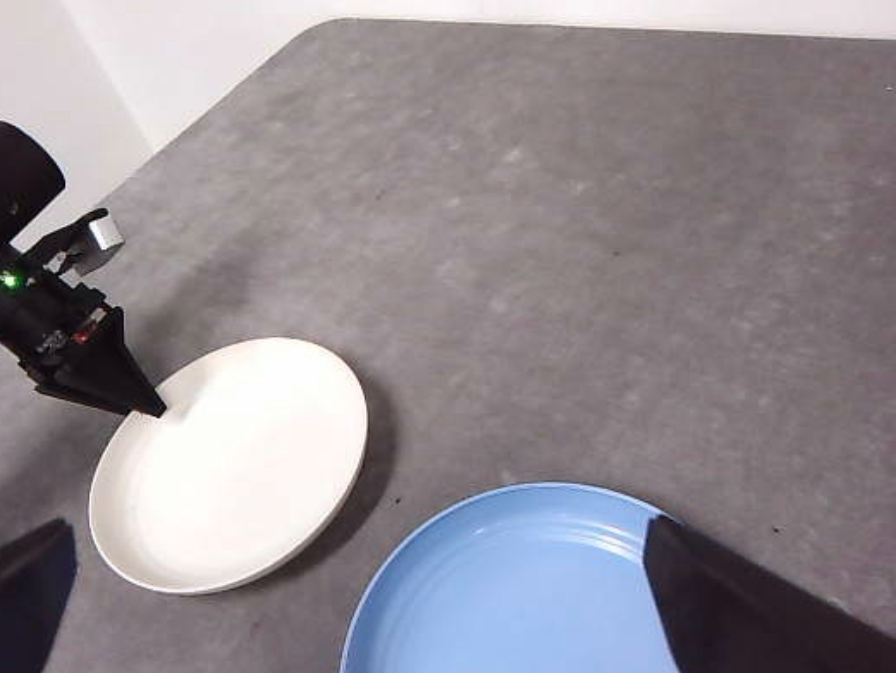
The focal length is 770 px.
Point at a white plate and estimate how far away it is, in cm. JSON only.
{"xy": [210, 491], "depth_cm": 51.9}
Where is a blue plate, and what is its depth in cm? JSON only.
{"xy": [508, 646], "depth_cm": 38.8}
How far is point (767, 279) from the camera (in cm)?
48.7
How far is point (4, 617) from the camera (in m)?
0.102
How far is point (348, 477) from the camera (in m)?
0.469
